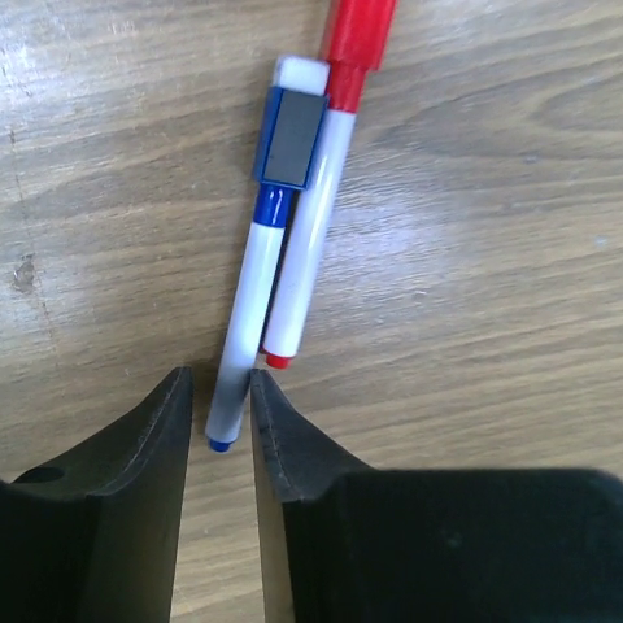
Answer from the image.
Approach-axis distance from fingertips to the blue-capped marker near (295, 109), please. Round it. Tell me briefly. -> 3 cm forward.
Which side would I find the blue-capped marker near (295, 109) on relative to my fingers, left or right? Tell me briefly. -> Right for the blue-capped marker near (295, 109).
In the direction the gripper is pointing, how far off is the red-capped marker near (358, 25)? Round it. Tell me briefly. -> Looks like 4 cm.
